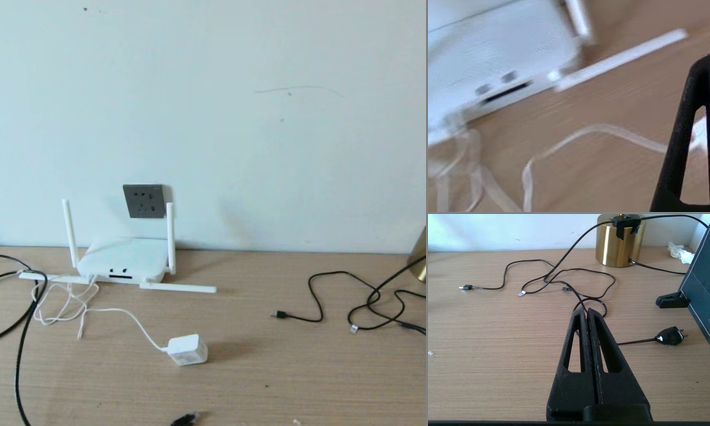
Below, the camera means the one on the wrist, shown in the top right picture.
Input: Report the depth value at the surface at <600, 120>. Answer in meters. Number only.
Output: 0.51
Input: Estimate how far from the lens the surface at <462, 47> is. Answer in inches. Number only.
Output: 22
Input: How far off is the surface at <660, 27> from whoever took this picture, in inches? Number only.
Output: 22
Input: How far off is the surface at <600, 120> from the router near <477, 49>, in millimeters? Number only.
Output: 164
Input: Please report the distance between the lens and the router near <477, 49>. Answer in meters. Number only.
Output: 0.56
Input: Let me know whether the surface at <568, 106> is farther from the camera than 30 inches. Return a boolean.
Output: false
